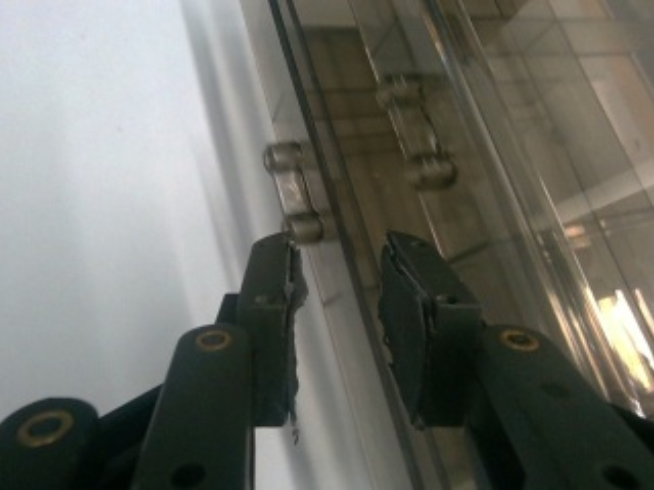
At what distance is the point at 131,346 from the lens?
0.532ft

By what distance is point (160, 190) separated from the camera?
18.5 cm

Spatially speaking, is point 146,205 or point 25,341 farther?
point 146,205

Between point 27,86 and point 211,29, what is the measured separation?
88 mm

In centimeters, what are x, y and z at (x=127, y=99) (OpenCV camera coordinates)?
(-8.9, -6.5, 19.2)

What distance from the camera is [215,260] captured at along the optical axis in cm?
18.3

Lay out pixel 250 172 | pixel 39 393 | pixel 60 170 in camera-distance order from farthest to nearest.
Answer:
pixel 250 172
pixel 60 170
pixel 39 393

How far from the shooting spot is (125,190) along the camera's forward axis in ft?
0.59

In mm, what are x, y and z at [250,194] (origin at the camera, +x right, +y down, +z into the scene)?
(-34, -22, 197)

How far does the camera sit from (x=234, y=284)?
0.598 ft

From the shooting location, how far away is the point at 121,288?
16.7 cm

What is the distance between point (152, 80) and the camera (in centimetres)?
19.9

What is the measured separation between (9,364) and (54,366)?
14 millimetres

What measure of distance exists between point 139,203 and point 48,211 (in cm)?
3.4

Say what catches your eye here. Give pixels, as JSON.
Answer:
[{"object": "thin clear panel", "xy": [344, 297]}]

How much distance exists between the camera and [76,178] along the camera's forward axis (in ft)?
0.57

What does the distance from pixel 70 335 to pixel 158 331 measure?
0.03m

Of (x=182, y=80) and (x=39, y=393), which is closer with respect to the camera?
(x=39, y=393)
